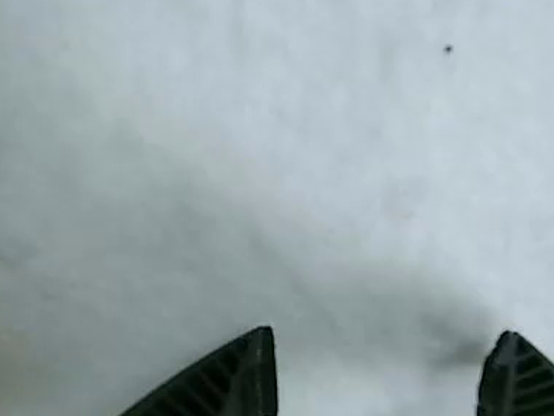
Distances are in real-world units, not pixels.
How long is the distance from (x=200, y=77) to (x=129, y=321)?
0.151 ft

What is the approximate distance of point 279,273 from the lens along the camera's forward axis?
0.386 feet

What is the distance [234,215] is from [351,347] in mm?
33

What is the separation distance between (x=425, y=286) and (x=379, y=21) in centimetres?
4.7

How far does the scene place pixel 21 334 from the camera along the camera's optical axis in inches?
4.79

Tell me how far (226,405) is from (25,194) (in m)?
0.051

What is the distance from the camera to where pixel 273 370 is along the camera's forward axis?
0.375 feet

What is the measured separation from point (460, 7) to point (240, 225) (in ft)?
0.167

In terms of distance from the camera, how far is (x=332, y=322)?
4.70 inches

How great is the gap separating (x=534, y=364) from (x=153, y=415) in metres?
0.062

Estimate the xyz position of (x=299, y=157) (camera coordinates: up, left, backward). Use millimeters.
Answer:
(9, -4, -113)

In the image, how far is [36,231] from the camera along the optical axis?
0.117m

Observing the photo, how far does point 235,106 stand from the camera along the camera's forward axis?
0.365 ft

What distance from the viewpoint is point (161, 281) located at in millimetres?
119

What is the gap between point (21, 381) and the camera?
12.4 centimetres

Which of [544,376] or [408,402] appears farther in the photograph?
[408,402]

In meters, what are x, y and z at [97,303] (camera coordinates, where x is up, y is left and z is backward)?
(-0.018, 0.033, -0.120)

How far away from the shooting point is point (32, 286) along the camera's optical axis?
12.0cm

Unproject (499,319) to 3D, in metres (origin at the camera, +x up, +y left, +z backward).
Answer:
(-0.021, -0.041, -0.118)
